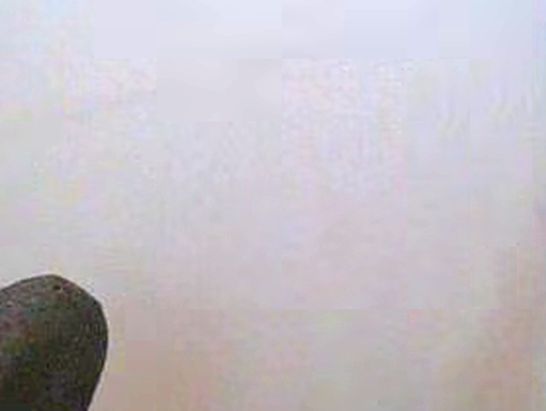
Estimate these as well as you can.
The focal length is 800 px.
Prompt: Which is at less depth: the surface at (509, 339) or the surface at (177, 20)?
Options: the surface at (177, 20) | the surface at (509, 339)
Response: the surface at (177, 20)

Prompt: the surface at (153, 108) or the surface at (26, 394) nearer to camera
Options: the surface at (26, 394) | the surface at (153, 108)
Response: the surface at (26, 394)

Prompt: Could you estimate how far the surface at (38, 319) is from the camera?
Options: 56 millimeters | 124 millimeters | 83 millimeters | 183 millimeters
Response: 83 millimeters

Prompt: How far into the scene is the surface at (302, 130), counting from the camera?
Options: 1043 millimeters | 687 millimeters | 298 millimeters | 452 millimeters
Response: 687 millimeters

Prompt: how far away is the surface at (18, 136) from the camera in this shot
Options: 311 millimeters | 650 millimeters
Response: 650 millimeters

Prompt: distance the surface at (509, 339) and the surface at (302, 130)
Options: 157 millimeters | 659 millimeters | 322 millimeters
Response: 322 millimeters

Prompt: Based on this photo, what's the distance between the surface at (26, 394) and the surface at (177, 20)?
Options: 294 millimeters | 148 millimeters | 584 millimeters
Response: 584 millimeters

